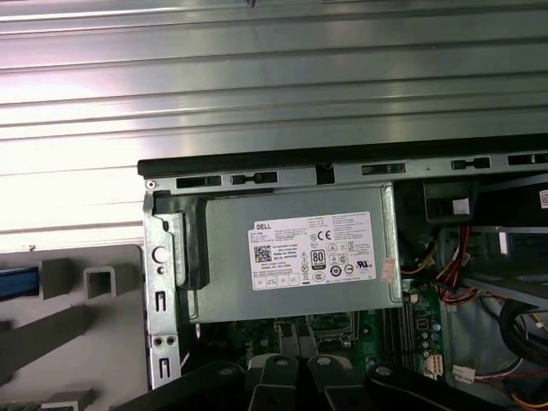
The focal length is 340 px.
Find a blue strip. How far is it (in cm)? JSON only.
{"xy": [16, 282], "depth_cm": 29.6}
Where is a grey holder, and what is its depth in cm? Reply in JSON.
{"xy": [112, 343], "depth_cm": 35.6}
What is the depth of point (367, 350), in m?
0.346
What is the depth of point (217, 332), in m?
0.343
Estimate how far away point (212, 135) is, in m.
0.374
